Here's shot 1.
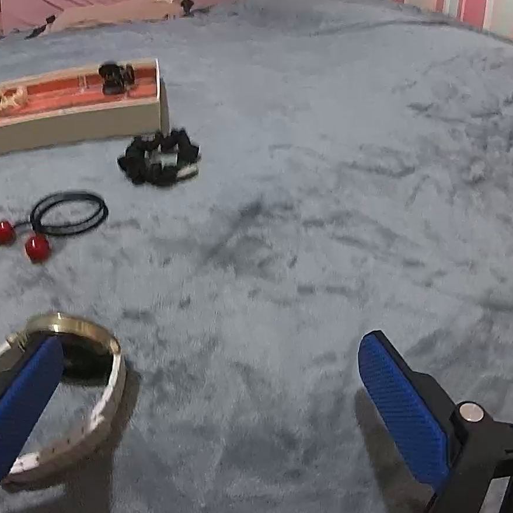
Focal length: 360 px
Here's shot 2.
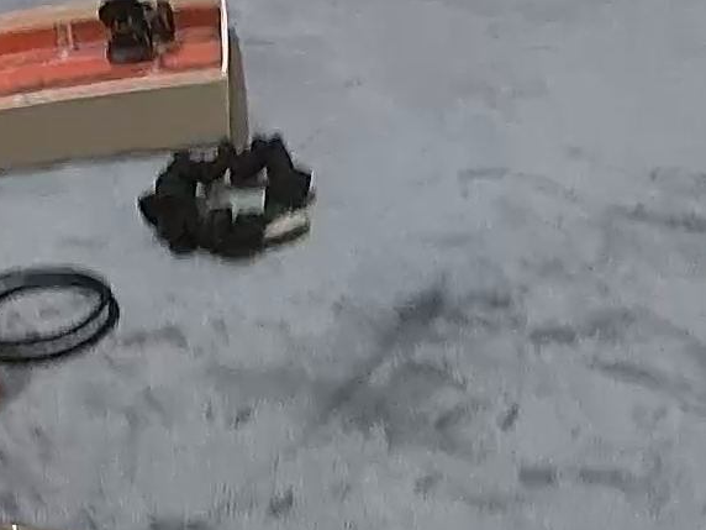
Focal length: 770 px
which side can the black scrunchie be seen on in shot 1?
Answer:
Left.
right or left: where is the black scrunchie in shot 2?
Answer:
Left.
